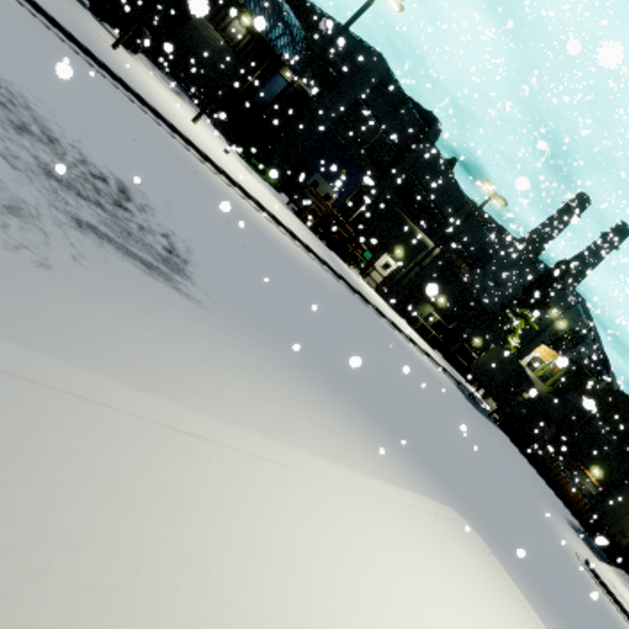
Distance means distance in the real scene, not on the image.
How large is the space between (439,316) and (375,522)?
119 feet

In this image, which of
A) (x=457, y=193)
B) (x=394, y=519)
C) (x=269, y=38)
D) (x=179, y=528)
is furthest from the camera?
(x=457, y=193)

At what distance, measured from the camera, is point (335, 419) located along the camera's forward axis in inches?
413

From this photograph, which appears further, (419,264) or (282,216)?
(419,264)

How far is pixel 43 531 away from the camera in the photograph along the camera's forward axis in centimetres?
330

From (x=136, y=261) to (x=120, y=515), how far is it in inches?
210

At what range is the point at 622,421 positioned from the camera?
150 ft

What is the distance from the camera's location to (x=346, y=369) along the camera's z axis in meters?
14.5

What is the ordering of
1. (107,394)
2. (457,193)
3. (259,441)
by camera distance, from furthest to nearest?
(457,193)
(259,441)
(107,394)

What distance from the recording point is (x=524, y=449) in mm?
47671

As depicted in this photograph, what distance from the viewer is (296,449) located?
707 centimetres

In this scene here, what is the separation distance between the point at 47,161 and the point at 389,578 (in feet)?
24.6

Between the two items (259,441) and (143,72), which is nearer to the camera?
(259,441)

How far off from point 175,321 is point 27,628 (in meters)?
5.44

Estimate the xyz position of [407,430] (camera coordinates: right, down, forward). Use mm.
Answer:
(2500, 3126, 14850)

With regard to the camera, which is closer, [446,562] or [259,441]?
[259,441]

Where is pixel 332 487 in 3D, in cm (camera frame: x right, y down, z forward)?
(24, 224, 717)

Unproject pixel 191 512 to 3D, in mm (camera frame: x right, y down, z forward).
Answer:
(-967, 1588, 4489)

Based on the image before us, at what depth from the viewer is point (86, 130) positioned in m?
11.8

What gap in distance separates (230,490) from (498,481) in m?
18.4

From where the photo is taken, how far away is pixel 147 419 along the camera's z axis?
5.02 m

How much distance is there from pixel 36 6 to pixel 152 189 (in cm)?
795

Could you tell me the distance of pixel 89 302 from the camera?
21.3 feet
